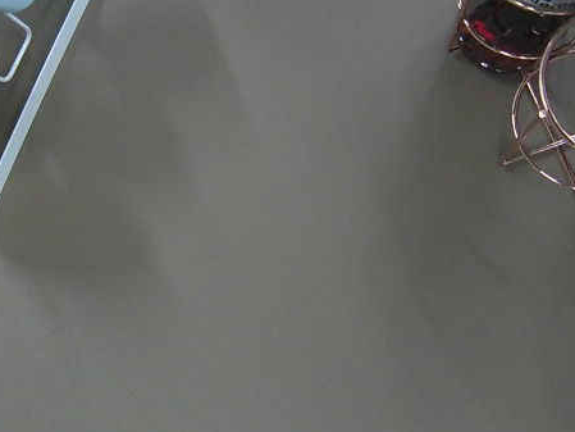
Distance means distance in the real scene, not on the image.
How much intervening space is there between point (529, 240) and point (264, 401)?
20.4cm

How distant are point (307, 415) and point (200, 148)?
197 mm

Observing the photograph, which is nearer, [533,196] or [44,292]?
[533,196]

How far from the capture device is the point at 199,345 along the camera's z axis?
0.406m

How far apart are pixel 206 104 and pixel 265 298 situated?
0.479ft

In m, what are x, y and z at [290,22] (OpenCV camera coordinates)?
(0.002, -0.143, 0.435)

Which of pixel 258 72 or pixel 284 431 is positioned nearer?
pixel 284 431

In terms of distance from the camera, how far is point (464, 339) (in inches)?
15.15

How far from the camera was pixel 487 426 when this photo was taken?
375 millimetres

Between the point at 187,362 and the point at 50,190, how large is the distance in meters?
0.160

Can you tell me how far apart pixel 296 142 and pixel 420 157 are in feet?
0.286

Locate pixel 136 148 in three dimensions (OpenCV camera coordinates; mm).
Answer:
(-109, -49, 435)

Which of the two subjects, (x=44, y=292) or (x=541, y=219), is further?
(x=44, y=292)

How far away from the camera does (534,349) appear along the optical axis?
14.90 inches

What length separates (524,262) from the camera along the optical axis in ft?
1.272

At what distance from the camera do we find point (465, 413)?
378 mm

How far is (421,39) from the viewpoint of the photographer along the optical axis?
421 millimetres

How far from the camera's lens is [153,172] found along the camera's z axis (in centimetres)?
43.0

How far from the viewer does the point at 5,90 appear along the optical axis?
0.452 metres

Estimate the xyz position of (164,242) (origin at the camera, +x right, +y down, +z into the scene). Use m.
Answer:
(-0.086, 0.019, 0.421)

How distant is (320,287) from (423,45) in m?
0.187
